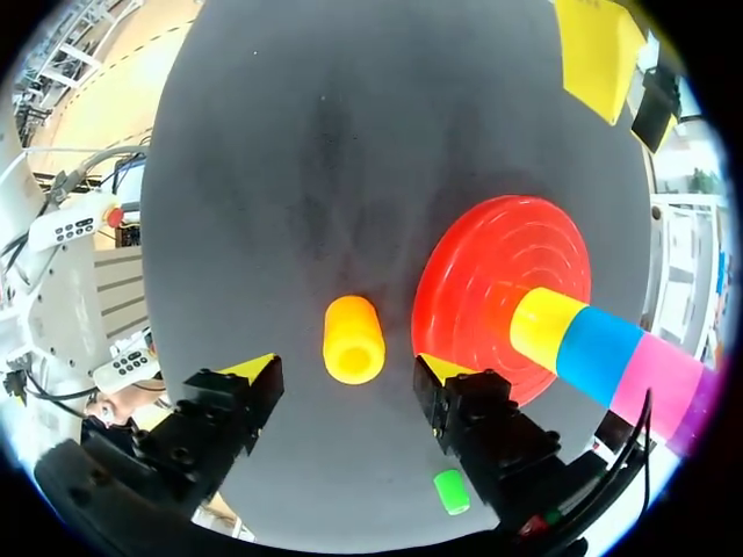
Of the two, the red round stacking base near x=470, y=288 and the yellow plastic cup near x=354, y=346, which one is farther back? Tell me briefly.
The red round stacking base is further away.
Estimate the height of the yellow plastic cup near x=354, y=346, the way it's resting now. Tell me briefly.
I'd say 5.4 centimeters.
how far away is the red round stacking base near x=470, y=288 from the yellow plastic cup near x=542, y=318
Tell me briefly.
Straight line: 4.9 centimeters.
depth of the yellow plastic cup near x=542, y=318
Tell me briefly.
The depth is 10.9 centimeters.
